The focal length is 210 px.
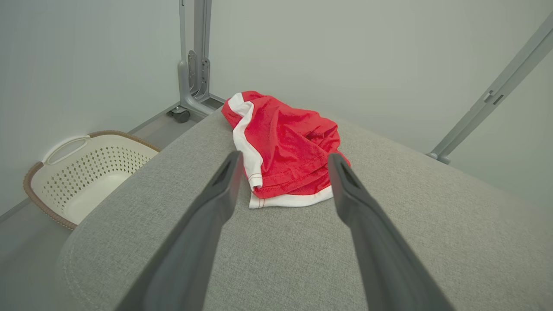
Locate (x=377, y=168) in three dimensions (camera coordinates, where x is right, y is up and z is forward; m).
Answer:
(0.181, -0.030, 0.373)

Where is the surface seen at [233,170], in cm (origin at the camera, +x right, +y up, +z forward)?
(-1.8, -0.8, 9.1)

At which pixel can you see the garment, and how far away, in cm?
[284, 147], 31.9 cm

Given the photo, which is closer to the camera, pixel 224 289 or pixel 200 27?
pixel 224 289

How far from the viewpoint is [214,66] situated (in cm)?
85.2

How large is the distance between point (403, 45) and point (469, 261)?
1.899 feet

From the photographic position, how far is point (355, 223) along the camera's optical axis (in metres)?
0.07

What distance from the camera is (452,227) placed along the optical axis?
310mm

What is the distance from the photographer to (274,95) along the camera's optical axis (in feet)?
2.72

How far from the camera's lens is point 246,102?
1.160 feet

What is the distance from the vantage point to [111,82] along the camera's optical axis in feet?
1.76

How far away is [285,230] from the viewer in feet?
0.83

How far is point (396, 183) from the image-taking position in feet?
1.16

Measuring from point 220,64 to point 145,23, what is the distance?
0.31 meters

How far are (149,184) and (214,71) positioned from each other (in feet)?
2.33

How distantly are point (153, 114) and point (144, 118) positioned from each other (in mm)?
41

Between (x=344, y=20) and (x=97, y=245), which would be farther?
(x=344, y=20)

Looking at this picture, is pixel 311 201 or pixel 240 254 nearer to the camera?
pixel 240 254
